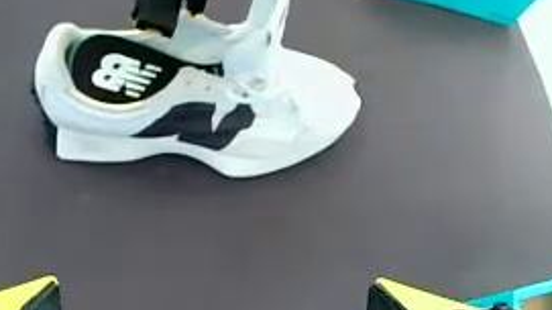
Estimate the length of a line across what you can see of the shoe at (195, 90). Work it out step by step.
Actual span ≈ 23.9 cm
Opposite edges: (55, 127), (317, 59)
Span in the image = √((317 - 55)² + (127 - 59)²) = 271 px
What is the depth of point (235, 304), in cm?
33.9
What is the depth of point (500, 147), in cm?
45.9
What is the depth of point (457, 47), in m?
0.522
